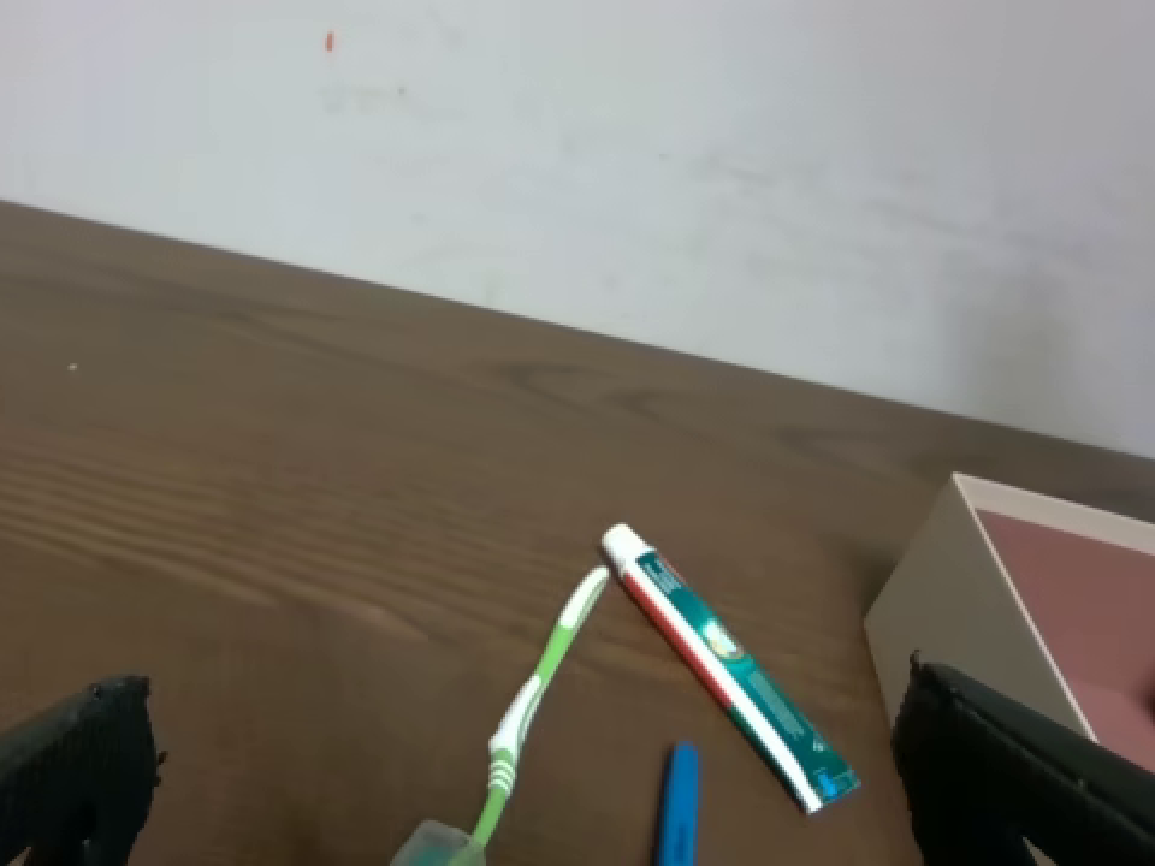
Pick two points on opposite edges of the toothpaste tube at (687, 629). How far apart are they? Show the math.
True size ≈ 14.3 cm
Opposite edges: (604, 535), (836, 799)
Size in pixels = √((836 − 604)² + (799 − 535)²) = 351 px
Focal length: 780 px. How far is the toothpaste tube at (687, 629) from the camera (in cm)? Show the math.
Distance from the camera = focal length × true size / size in pixels = 780 × 14.3 / 351 = 31.8 cm
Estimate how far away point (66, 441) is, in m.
0.384
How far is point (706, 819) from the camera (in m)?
0.275
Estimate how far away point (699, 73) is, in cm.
52.3
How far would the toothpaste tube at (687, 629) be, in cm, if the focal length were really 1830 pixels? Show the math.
Distance from the camera = focal length × true size / size in pixels = 1830 × 14.3 / 351 = 74.6 cm
